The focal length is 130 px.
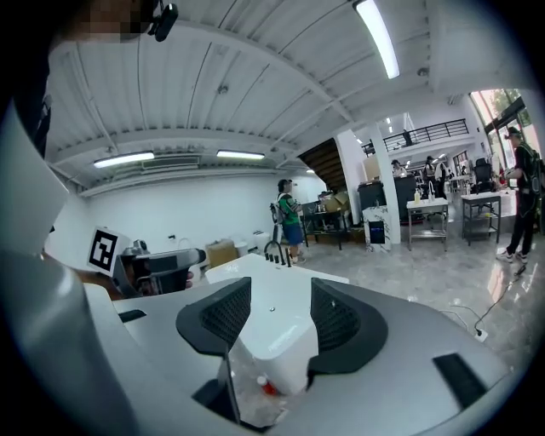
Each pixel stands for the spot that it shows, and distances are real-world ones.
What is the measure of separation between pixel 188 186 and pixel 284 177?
3677 millimetres

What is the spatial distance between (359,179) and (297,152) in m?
2.011

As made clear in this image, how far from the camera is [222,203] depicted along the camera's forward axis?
3690 mm

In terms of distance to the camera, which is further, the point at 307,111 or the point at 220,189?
the point at 220,189

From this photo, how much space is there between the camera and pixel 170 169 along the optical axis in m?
2.397

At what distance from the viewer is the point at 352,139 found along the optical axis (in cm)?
358.9

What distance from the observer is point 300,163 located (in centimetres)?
485.3

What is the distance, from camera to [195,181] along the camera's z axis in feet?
10.596

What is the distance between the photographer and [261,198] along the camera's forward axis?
4.574m

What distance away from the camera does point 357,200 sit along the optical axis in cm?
298.6

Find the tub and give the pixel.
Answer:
(274, 328)

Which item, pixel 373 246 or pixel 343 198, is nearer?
pixel 373 246

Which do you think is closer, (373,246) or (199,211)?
(373,246)

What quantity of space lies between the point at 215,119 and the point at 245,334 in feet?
9.334

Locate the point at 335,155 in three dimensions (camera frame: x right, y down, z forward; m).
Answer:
(1.759, -1.907, 3.595)

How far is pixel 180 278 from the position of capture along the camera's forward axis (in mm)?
160

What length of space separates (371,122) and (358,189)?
1509mm

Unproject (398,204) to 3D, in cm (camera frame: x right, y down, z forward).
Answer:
(254.8, -25.4, 217.3)
